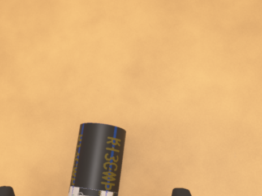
Query: distance the spot at (158, 20) and the battery near (96, 173)
Tell me briefly.
Result: 13.7 centimeters
Query: What distance is there between the spot at (254, 140) and the spot at (97, 195)? Tell me briefly.
Result: Roughly 11.6 centimeters.
Query: Give the depth of the battery near (96, 173) relative to the camera. Tell me briefly.
Result: The camera is 19.6 centimeters from the battery near (96, 173).
Query: i need the depth for the spot at (254, 140)
Tell me briefly.
Result: It's 22.3 centimeters away.
Query: What's the depth of the spot at (97, 195) in this frame? Tell me briefly.
Result: The depth is 19.2 centimeters.
Query: Of the two, the spot at (158, 20) and the spot at (92, 191), which one is farther back? Tell me briefly.
Result: The spot at (158, 20) is the more distant one.
Query: Taking depth into account, what's the distance between the spot at (92, 191) and the spot at (85, 168)? Tell me briefly.
Result: roughly 1.5 centimeters
